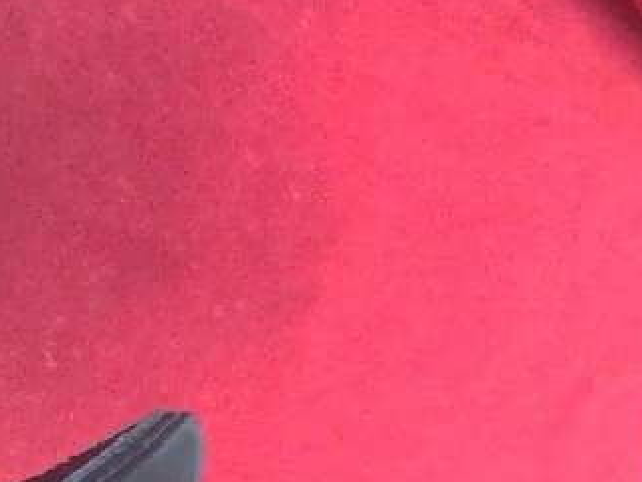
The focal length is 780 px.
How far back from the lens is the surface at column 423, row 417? 10.2 in
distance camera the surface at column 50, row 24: 7.8 in
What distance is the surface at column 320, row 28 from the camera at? 9.2 in
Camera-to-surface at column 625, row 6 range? 11.8 in
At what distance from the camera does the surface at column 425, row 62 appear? 9.9 in
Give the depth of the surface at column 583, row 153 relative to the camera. 11.5 in
